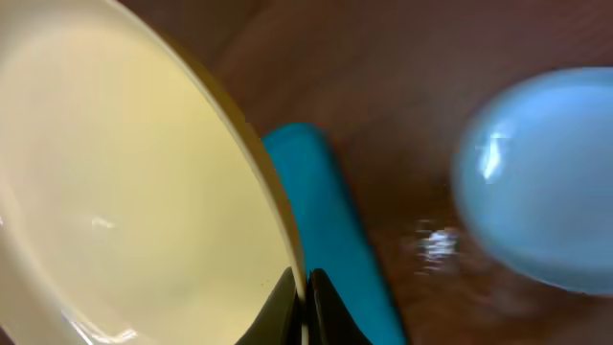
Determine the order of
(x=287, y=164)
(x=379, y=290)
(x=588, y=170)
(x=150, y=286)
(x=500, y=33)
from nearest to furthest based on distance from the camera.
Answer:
(x=150, y=286) < (x=588, y=170) < (x=500, y=33) < (x=379, y=290) < (x=287, y=164)

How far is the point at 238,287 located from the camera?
11.3 cm

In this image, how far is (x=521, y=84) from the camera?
0.961 ft

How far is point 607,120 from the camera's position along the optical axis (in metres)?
0.26

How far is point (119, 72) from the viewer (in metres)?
0.10

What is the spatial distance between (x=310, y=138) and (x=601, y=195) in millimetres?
290

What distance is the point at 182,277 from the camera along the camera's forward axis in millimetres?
123

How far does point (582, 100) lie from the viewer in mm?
265

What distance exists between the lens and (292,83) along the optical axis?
1.425 feet

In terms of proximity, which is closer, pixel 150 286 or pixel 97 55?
pixel 97 55

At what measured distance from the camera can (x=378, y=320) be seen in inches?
14.11

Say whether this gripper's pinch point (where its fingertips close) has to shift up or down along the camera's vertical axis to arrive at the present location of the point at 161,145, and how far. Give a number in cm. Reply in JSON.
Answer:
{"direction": "up", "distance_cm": 4.4}

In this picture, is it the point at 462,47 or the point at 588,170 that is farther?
the point at 462,47

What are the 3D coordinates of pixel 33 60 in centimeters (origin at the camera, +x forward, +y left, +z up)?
(11.1, 9.8, 4.0)

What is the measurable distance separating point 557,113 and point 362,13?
0.23 m

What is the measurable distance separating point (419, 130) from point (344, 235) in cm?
15.1

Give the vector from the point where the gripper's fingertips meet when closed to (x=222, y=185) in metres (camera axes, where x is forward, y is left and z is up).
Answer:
(0.007, 0.026, 0.030)

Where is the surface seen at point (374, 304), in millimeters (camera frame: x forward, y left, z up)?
(360, -83, -155)

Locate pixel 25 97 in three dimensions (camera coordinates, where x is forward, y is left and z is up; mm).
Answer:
(120, 108, 29)

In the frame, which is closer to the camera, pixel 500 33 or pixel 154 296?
pixel 154 296

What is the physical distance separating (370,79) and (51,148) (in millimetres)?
325

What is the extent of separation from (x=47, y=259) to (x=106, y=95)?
10.0cm

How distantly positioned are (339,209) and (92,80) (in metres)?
0.31

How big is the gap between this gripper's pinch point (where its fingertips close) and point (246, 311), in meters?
0.03

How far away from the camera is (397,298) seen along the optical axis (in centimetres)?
35.0

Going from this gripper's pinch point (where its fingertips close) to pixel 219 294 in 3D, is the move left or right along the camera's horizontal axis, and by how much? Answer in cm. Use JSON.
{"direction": "left", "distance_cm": 3.2}

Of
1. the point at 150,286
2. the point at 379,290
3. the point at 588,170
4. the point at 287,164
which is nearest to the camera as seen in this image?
the point at 150,286
